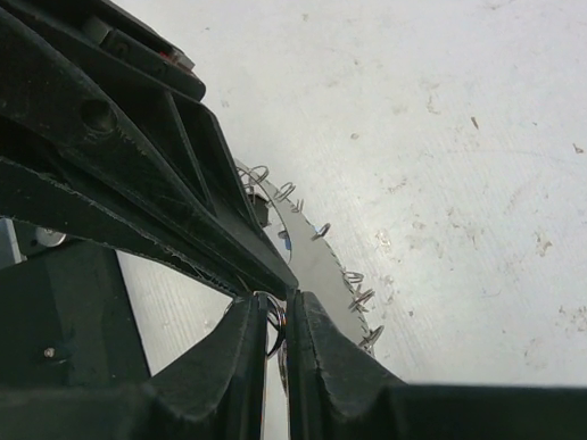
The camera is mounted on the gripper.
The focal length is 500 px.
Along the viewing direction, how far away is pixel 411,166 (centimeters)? Approximately 44.8 centimeters.
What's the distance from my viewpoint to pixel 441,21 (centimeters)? It's 48.6 centimeters away.
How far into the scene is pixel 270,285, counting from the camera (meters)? I'd say 0.155 meters.
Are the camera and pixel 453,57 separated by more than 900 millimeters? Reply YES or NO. NO
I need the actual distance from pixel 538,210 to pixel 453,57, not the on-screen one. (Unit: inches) Around 6.5 inches.
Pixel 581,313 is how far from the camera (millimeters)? Approximately 405 millimeters.
